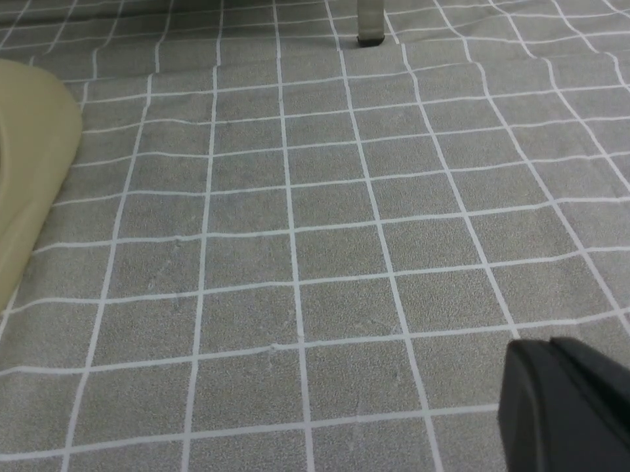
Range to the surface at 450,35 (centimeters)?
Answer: 49 cm
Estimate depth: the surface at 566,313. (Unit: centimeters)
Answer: 28 cm
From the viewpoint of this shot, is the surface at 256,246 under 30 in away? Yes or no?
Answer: yes
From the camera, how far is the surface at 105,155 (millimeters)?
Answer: 391 mm
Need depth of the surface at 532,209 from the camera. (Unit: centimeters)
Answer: 34 cm
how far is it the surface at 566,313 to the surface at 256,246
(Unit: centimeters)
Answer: 16 cm
